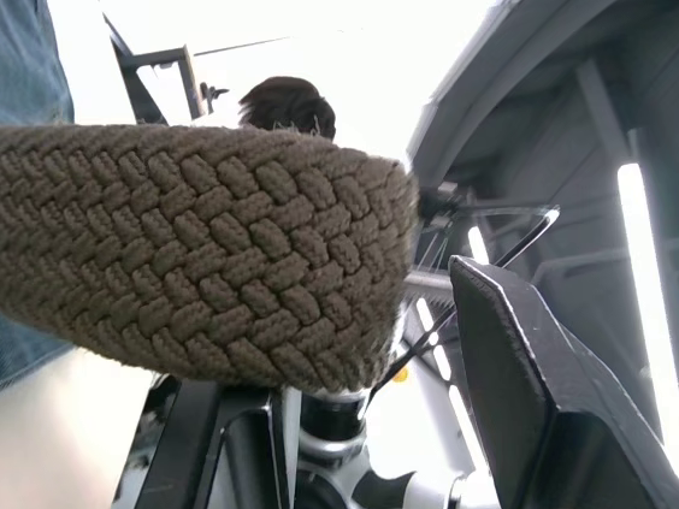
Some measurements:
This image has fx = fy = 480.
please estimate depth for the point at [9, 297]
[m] Roughly 0.087 meters from the viewpoint.
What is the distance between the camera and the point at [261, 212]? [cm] The point at [261, 212] sits about 6.5 centimeters away.
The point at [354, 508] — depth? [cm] Maybe 34.3 centimeters.
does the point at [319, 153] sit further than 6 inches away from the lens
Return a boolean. false
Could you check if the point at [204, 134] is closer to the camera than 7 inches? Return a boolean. true
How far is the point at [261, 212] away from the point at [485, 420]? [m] Estimated: 0.049 meters.
